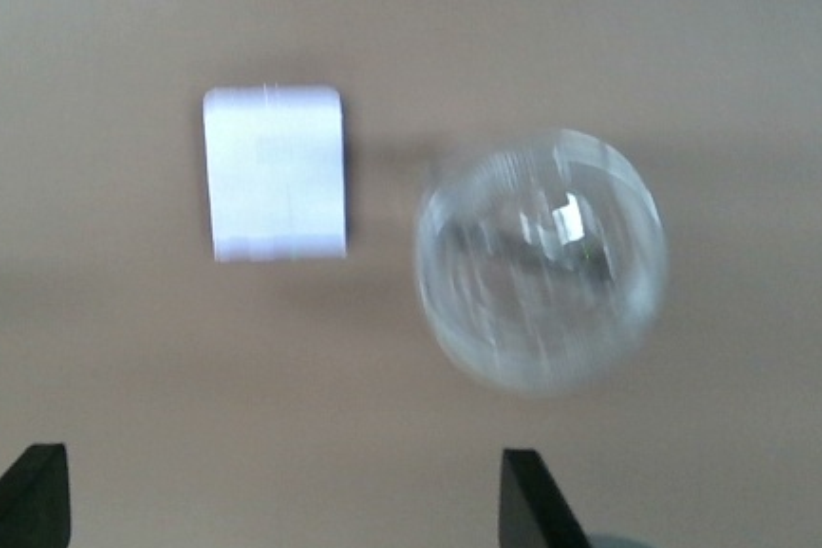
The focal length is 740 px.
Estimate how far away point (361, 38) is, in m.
0.407
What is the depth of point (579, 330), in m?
0.292
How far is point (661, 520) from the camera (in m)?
0.482
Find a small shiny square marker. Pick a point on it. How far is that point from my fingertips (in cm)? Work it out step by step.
Where the fingertips would meet: pixel (292, 467), depth ≈ 16.4 cm
Small shiny square marker: pixel (274, 139), depth ≈ 40.9 cm
Ahead = object depth − fingertip depth = 40.9 − 16.4 = 24.5 cm
Right of the fingertips ≈ -2.6 cm
Down from the fingertips ≈ -9.4 cm
Total distance = √(ahead² + right² + down²) = √(24.5² + (-2.6)² + (-9.4)²) = 26.4 cm
